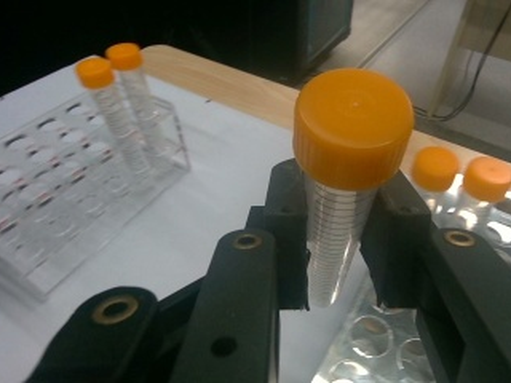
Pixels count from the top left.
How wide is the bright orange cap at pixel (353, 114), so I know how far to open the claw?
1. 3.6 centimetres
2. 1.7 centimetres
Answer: 2
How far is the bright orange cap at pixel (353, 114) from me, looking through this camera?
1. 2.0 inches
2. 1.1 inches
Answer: 1
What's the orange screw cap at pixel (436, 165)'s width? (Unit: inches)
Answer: 0.8 inches
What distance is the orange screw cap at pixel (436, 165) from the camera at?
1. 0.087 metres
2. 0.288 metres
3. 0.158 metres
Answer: 3
